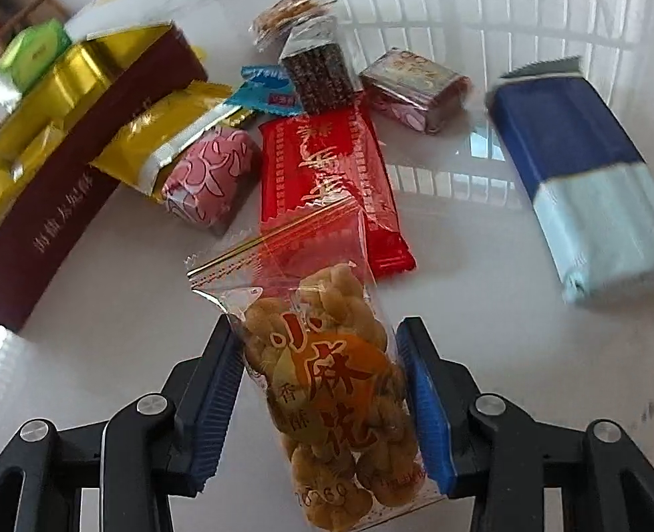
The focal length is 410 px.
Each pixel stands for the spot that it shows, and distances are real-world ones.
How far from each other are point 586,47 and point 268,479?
0.271 m

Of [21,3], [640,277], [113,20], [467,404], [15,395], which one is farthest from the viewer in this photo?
[21,3]

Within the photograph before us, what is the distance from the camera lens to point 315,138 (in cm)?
18.2

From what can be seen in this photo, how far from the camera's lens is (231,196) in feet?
0.609

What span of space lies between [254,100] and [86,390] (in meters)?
0.173

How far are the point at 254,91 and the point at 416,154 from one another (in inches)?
3.65

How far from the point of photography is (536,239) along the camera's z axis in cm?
14.4

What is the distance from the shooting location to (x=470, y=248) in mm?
151

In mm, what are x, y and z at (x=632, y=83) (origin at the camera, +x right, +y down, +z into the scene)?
(167, -92, 161)

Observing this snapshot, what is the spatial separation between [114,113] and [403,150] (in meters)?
0.174

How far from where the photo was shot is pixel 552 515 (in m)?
0.098

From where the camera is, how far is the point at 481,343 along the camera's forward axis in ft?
0.437

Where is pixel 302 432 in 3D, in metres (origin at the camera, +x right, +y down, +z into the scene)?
(-0.006, 0.041, 0.096)

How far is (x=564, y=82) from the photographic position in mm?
152

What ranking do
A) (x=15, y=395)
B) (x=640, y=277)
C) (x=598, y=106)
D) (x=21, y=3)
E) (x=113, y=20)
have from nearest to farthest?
(x=640, y=277) → (x=598, y=106) → (x=15, y=395) → (x=113, y=20) → (x=21, y=3)

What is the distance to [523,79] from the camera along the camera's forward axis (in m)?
0.159

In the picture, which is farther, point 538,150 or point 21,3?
point 21,3

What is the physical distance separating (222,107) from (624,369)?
237mm

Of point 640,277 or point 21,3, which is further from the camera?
point 21,3

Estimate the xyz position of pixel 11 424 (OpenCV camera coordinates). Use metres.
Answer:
(-0.181, 0.099, 0.174)

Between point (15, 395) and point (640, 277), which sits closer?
point (640, 277)

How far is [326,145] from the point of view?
179 millimetres

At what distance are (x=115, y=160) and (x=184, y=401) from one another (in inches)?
7.01
